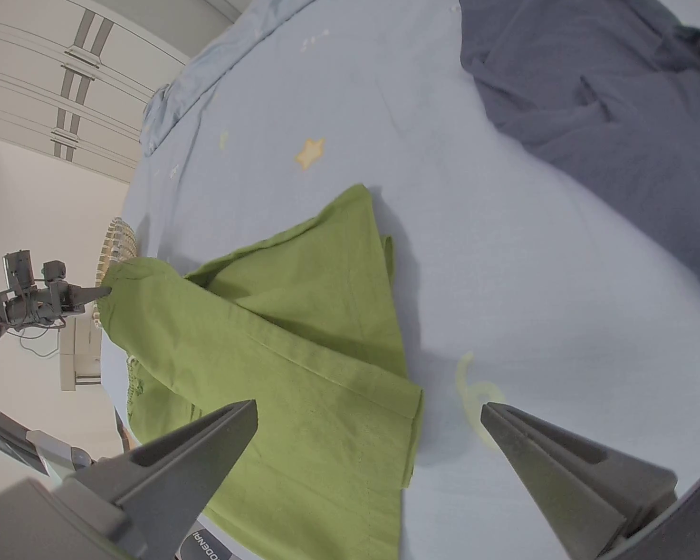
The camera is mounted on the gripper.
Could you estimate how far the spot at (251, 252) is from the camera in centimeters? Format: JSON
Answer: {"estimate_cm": 20.3}
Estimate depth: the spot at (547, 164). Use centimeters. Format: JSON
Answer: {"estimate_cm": 10.6}
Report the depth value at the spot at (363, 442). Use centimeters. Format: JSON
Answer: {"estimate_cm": 12.6}
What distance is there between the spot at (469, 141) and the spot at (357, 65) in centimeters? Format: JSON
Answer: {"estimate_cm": 16.6}
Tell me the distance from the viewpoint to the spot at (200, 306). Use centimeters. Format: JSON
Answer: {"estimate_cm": 20.6}
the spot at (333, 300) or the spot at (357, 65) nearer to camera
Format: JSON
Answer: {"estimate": "spot at (333, 300)"}
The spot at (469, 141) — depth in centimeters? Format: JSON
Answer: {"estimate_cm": 13.3}
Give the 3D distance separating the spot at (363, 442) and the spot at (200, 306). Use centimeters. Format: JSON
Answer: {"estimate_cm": 17.8}
